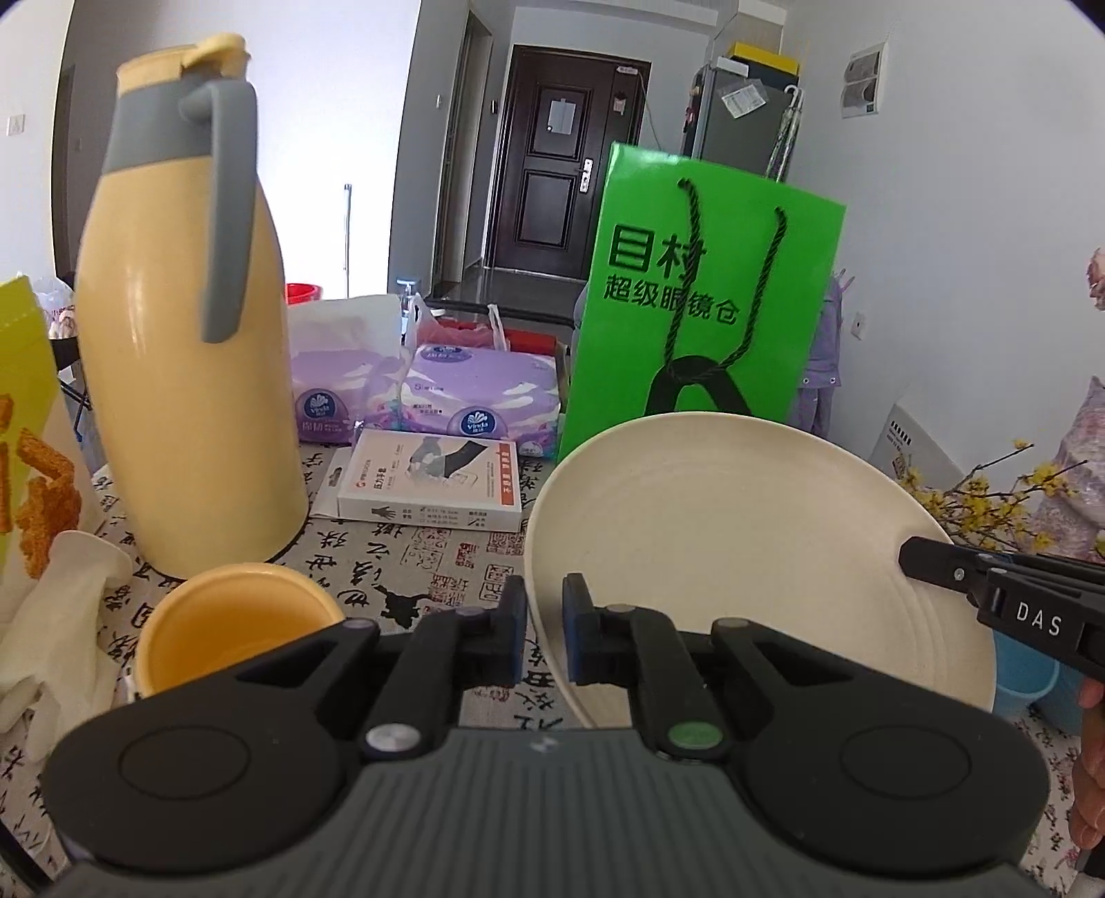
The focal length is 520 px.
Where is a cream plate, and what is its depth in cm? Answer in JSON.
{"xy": [746, 552], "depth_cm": 21.6}
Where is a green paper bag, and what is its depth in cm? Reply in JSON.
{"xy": [698, 304], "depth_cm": 33.4}
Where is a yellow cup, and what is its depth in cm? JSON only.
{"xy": [234, 622], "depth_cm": 20.0}
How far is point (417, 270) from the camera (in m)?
2.862
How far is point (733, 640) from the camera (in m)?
0.084
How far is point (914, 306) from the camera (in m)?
1.256
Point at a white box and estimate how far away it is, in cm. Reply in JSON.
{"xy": [434, 483], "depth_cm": 36.5}
